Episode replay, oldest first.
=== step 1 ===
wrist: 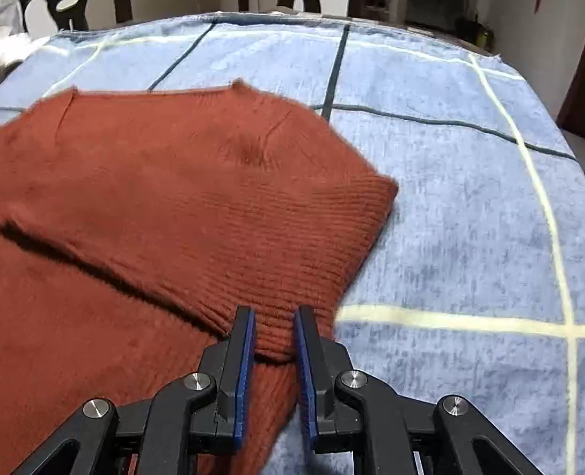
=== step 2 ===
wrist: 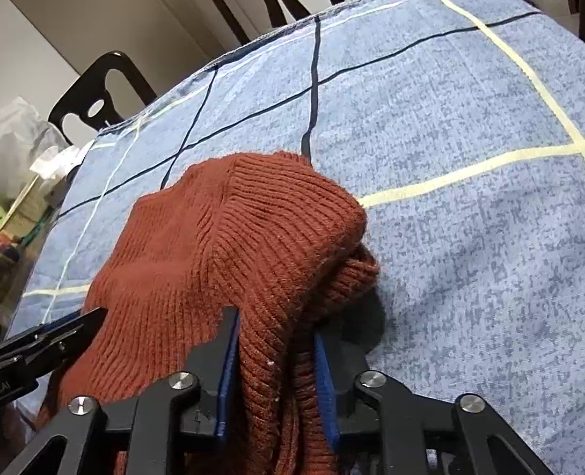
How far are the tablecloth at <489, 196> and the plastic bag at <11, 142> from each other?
110.7 centimetres.
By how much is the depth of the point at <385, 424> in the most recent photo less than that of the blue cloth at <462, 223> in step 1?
10.0 centimetres.
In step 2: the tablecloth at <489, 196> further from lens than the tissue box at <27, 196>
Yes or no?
No.
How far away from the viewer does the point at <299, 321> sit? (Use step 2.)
10.3 centimetres.
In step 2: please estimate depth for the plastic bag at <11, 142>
68.7 centimetres.
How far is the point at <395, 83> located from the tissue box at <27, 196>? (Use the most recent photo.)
77.7 centimetres.
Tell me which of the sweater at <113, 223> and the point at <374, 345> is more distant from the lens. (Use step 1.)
The sweater at <113, 223>.
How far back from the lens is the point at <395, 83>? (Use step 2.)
20.8 centimetres.
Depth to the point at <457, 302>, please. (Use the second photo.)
11.3 centimetres.
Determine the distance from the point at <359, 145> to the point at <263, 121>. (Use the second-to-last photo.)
6.4 centimetres.
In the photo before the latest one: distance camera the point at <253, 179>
17.6 centimetres.
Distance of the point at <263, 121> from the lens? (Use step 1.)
20.8 centimetres.
